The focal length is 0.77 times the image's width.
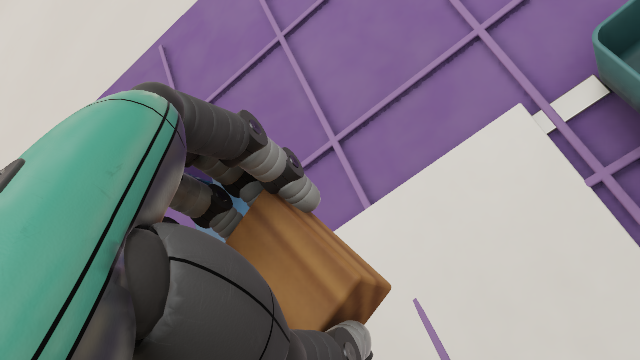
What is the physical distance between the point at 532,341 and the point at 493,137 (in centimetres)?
13.2

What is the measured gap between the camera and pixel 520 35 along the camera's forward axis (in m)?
0.355

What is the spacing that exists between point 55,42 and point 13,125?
0.485ft

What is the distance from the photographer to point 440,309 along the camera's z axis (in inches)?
12.77

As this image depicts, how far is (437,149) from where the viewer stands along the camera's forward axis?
1.195 ft

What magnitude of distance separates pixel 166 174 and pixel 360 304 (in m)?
0.094

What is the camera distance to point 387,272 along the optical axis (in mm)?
351

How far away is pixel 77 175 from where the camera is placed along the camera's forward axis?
95 millimetres

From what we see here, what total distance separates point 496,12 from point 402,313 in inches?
9.08

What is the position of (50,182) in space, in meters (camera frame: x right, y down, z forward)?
(-0.050, 0.000, 0.092)

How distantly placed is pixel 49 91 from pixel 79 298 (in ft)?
2.589

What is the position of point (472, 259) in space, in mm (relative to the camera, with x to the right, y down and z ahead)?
(99, 52, 322)

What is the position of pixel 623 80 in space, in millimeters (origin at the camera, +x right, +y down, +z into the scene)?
(169, -55, 277)

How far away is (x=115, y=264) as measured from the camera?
8.8 centimetres

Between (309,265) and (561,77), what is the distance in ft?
0.800

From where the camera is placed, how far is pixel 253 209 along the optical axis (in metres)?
0.203

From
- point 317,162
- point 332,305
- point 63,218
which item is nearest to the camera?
point 63,218

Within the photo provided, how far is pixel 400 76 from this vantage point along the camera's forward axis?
0.401m

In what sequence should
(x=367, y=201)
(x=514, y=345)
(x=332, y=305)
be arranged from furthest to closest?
(x=367, y=201), (x=514, y=345), (x=332, y=305)

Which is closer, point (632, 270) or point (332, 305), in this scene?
point (332, 305)

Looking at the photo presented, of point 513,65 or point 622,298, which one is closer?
point 622,298

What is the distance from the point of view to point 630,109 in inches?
11.90

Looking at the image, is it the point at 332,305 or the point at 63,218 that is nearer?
the point at 63,218
